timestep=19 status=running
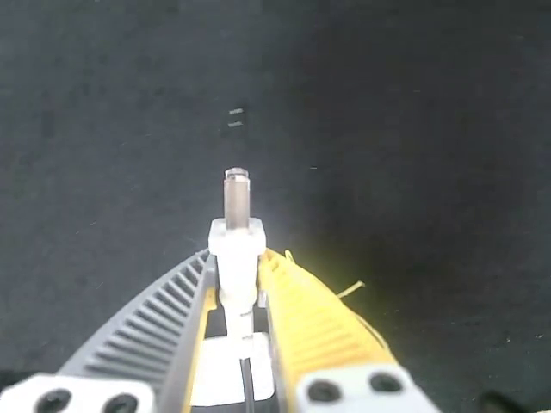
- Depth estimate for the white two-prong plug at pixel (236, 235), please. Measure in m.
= 0.119
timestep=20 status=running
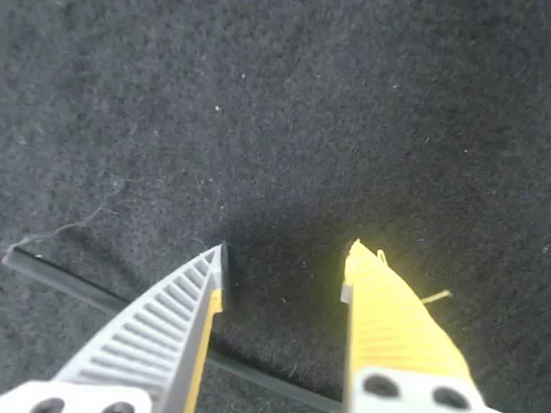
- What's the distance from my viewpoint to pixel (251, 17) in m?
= 0.126
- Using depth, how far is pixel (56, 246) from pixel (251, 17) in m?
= 0.099
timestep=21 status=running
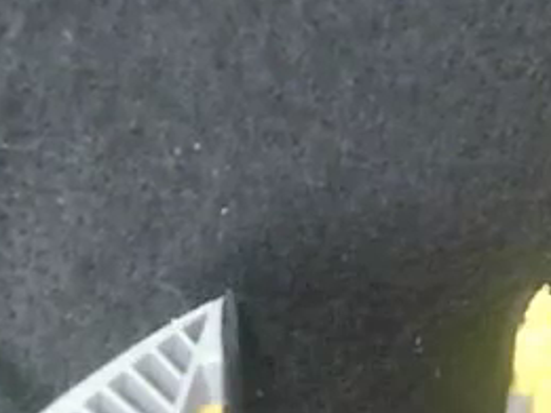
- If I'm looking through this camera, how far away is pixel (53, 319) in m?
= 0.143
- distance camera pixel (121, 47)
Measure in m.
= 0.135
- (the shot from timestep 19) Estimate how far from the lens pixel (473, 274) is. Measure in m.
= 0.203
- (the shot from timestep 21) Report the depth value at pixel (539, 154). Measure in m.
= 0.136
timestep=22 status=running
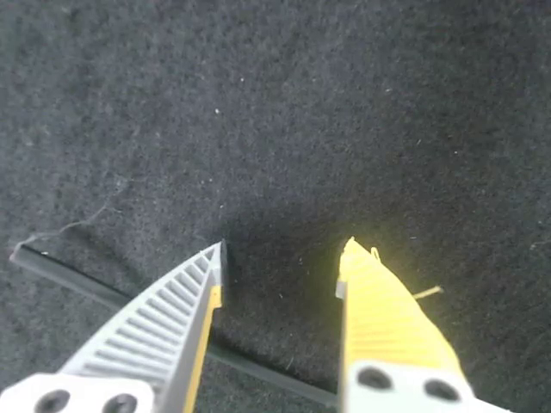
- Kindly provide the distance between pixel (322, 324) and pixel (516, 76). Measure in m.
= 0.110
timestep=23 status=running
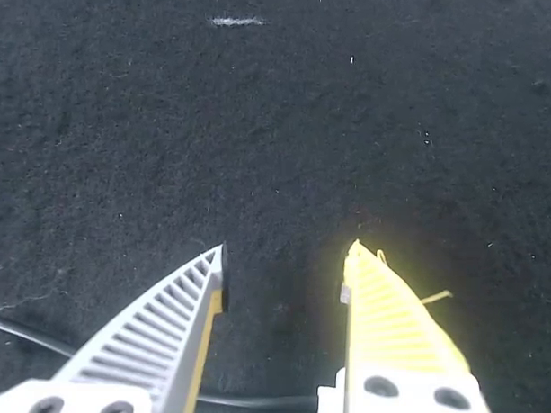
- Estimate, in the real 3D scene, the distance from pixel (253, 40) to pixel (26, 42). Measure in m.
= 0.146
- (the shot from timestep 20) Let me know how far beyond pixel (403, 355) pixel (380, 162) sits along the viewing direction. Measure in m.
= 0.057
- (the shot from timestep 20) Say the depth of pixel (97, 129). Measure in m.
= 0.131
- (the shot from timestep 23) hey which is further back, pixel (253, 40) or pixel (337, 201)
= pixel (253, 40)
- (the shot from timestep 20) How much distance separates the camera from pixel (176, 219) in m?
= 0.138
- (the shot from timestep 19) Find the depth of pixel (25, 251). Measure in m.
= 0.193
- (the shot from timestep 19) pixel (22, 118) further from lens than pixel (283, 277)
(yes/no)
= Yes.
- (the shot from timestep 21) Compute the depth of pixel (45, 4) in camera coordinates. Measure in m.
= 0.134
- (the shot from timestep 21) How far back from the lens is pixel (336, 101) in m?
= 0.136
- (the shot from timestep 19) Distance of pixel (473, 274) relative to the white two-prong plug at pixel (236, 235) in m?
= 0.145
